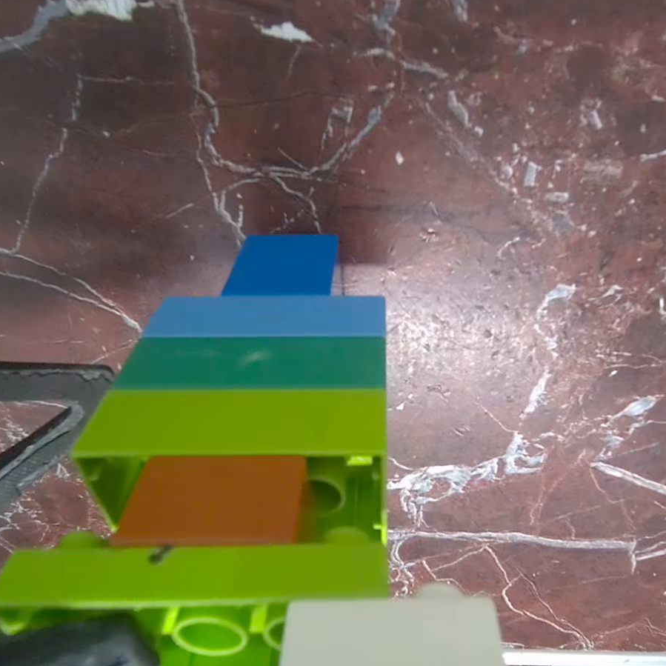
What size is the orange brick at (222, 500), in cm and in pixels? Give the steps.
Physical span ≈ 3.3 cm
Edges: (127, 501), (307, 500)
Apparent span = √((307 − 127)² + (501 − 500)²) = 180 px
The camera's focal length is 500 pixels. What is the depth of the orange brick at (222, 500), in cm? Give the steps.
Depth = focal length × physical span / apparent span = 500 × 3.3 / 180 = 9.2 cm
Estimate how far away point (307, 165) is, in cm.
16.8
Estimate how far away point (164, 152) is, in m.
0.168
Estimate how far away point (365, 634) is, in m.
0.073
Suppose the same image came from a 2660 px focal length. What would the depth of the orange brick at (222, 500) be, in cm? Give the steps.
Depth = focal length × physical span / apparent span = 2660 × 3.3 / 180 = 48.8 cm
